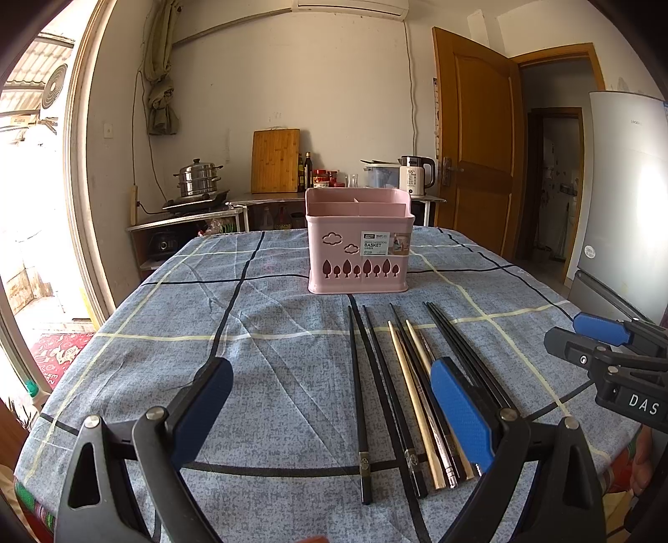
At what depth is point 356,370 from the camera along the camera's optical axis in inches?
8.68

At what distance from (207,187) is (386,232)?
1.307 meters

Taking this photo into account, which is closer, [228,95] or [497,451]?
[497,451]

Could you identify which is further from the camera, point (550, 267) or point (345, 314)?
point (550, 267)

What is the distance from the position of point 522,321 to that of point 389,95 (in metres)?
1.771

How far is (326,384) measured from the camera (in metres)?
0.208

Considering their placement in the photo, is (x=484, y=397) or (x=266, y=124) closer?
(x=484, y=397)

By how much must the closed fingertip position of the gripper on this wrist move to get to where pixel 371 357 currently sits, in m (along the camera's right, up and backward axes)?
(0.040, -0.032, -0.107)

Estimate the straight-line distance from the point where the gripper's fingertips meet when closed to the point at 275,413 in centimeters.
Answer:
8.9

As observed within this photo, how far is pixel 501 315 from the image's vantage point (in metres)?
0.288

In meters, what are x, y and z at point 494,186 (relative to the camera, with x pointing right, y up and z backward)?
(1.116, 0.686, -1.389)

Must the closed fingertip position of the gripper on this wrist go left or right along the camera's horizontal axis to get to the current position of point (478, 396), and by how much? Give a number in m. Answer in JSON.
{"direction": "right", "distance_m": 0.052}

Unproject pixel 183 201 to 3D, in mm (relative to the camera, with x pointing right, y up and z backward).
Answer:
(-788, 460, -1169)

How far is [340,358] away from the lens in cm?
23.8

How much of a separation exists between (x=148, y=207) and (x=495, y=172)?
2.279 metres

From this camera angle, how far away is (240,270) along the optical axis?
422 millimetres

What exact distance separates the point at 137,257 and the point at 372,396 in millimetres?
1563

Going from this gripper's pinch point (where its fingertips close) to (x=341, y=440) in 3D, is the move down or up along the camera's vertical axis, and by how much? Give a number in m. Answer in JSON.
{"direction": "down", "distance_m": 0.073}

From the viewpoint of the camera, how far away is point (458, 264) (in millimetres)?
448

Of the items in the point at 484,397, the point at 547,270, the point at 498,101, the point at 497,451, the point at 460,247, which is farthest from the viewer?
the point at 547,270

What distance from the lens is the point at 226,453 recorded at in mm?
140

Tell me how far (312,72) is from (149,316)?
177.5 centimetres

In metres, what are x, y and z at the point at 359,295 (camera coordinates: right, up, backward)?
(0.039, -0.012, -0.349)

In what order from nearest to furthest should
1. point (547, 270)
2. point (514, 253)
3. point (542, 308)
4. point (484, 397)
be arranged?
point (484, 397), point (542, 308), point (514, 253), point (547, 270)

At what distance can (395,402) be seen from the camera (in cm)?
18.7

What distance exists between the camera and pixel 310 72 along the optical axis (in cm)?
126.7

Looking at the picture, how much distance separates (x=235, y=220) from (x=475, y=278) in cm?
122.3
